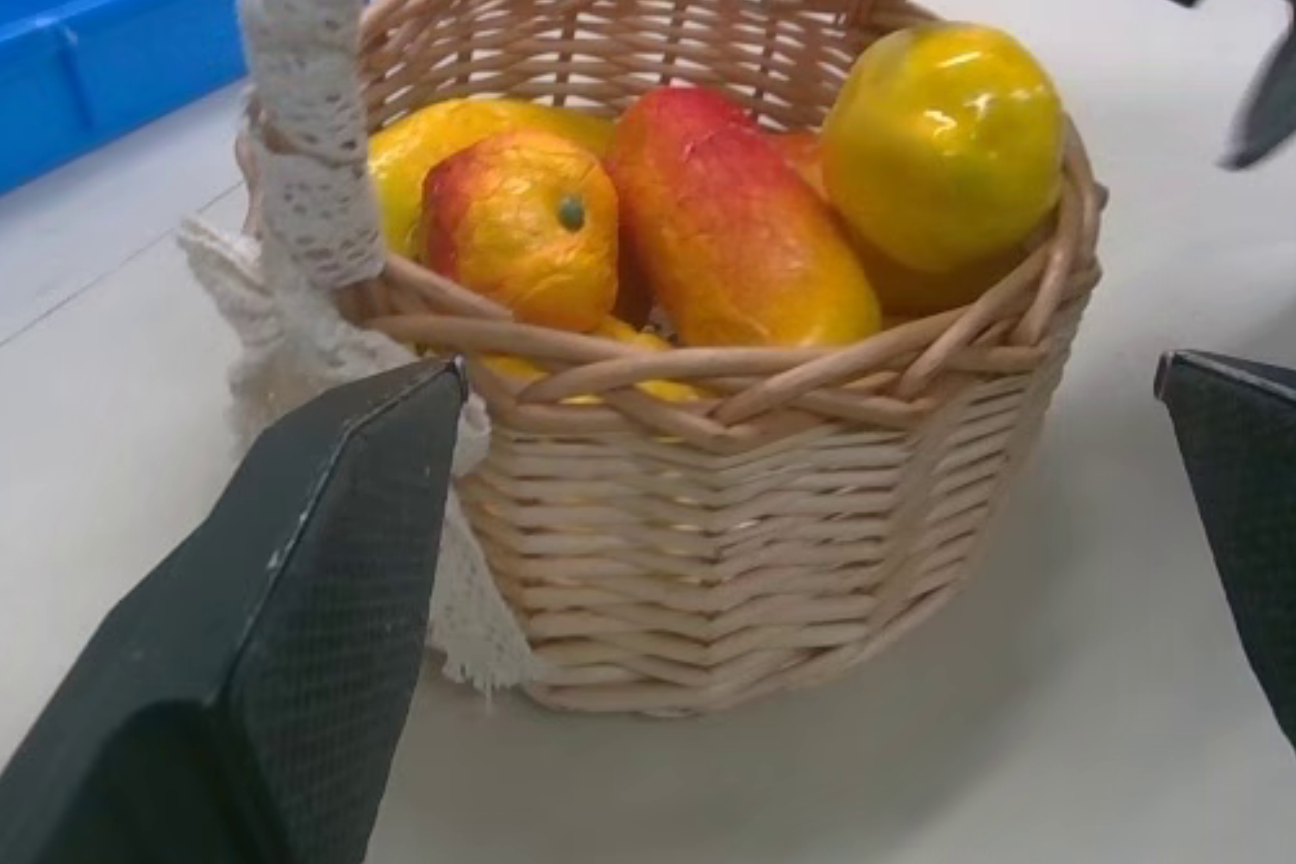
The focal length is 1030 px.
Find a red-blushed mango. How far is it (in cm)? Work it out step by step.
Position in the image: (735, 218)
Opposite edges: (639, 273), (812, 186)
Size in pixels = √((812 - 639)² + (273 - 186)²) = 194 px
True size ≈ 4.6 cm
Distance from the camera = focal length · true size / size in pixels = 1030 · 4.6 / 194 = 24.4 cm
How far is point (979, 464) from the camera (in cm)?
19.7
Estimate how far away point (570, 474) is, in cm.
17.2
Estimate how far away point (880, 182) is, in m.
0.224
